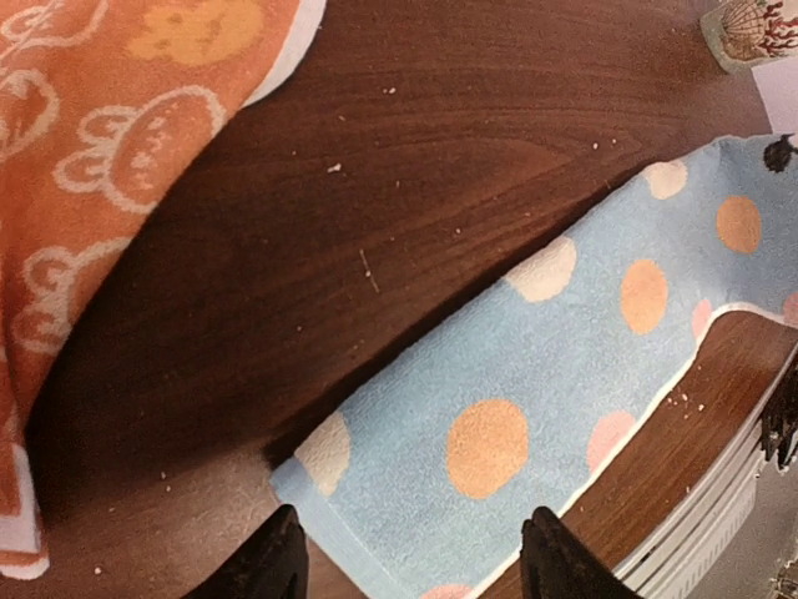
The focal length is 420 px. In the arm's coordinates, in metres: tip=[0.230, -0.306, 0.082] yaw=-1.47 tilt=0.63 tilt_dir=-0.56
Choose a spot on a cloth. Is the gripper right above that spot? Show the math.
Cloth: pixel (496, 418)
Spot straight below the gripper: (348, 463)
Gap right in the picture: about 0.069 m
Gap up in the picture: about 0.011 m
Picture right, in the arm's axes = (cos(yaw), sin(yaw)) = (cos(-1.47), sin(-1.47)) = (0.101, -0.995)
Picture up, in the arm's axes = (-sin(yaw), cos(yaw)) = (0.995, 0.101)
Move = gap right * picture right + gap up * picture up = 0.069 * (0.101, -0.995) + 0.011 * (0.995, 0.101) = (0.018, -0.068) m
Target = tip + move = (0.230, -0.306) + (0.018, -0.068) = (0.248, -0.374) m
Distance to move = sqrt(0.018^2 + (-0.068)^2) = 0.070 m
Lined up (within 0.02 m)? 0.070 >= 0.02, so no
